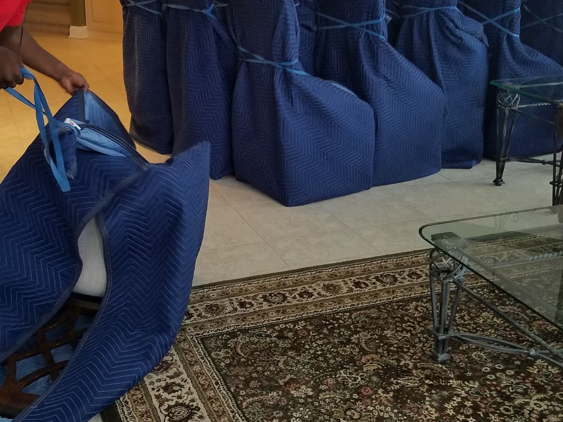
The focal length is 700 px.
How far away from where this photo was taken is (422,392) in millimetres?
1935

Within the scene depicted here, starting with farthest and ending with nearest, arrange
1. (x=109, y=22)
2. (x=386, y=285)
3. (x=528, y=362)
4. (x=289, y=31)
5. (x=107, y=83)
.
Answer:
(x=109, y=22) → (x=107, y=83) → (x=289, y=31) → (x=386, y=285) → (x=528, y=362)

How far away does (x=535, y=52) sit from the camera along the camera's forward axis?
149 inches

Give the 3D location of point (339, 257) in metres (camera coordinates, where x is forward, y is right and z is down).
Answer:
(2.71, 0.22, 0.18)

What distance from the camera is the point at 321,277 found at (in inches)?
99.7

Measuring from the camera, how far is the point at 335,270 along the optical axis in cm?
258

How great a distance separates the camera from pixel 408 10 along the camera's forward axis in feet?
11.8

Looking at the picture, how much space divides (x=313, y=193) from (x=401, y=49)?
0.99 meters

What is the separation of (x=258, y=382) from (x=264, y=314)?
0.35 metres

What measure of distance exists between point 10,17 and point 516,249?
1.56m

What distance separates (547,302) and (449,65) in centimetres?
212

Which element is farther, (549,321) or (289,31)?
(289,31)

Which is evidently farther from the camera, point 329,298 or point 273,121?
point 273,121

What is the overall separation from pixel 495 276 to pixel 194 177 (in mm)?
821

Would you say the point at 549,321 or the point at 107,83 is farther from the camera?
the point at 107,83

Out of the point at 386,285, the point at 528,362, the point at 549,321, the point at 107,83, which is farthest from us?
the point at 107,83

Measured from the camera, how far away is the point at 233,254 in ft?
8.90

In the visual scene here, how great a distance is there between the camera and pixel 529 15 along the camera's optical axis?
3982 mm

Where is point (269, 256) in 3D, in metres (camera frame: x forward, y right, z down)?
(2.71, -0.05, 0.17)

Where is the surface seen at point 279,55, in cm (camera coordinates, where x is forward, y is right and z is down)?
(307, -1, -69)

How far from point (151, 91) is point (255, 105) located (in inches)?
33.2

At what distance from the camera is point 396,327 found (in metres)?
2.25

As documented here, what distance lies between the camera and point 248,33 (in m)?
3.19
